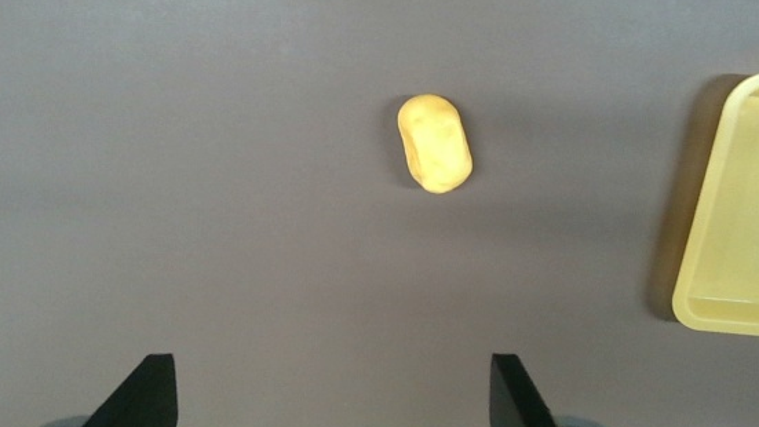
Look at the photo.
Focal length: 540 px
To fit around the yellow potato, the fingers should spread 0.056 m.
